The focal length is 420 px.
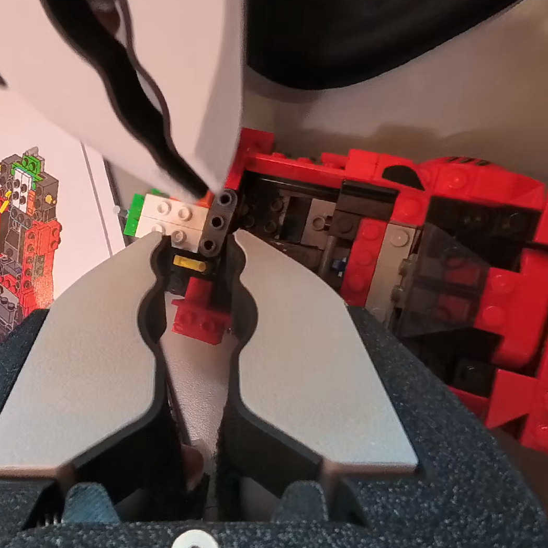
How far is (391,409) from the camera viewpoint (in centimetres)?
7.7

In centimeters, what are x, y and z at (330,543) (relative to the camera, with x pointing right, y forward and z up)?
(0.6, 5.4, -3.2)

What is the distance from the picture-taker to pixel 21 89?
89 millimetres

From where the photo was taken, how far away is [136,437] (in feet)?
0.220

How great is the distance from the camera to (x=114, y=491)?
0.224ft

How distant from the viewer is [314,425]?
72 millimetres

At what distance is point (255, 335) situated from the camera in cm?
8.7

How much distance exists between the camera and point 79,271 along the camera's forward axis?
0.160 m

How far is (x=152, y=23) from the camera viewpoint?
81 mm

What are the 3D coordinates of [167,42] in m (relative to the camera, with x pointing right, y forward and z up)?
(-0.023, 0.084, 0.048)

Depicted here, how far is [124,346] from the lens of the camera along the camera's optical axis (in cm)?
8.1
